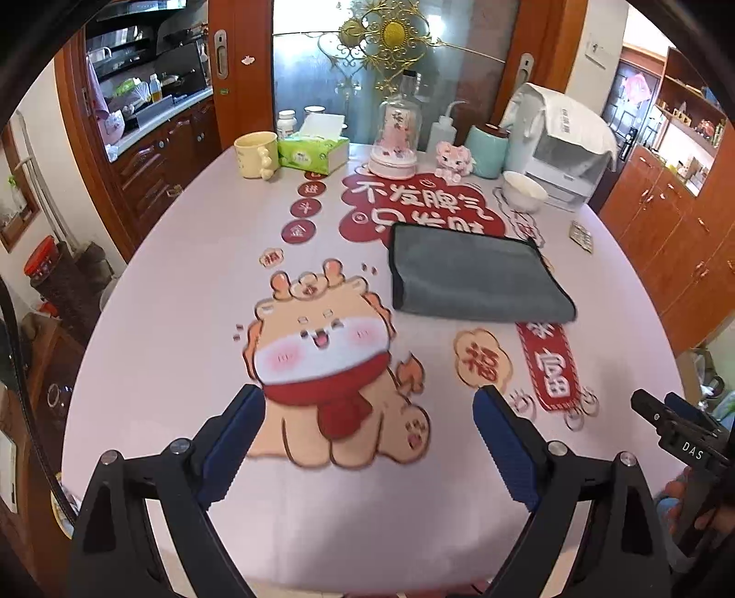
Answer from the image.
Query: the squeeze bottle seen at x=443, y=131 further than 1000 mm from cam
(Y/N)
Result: N.
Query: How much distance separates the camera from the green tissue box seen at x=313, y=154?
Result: 513 mm from the camera.
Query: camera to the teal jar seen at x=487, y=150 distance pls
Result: Looks like 564 mm.
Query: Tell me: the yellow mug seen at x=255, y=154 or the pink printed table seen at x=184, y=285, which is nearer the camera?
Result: The pink printed table sits closer.
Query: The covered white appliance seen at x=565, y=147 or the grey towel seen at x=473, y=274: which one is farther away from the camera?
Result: My answer is the covered white appliance.
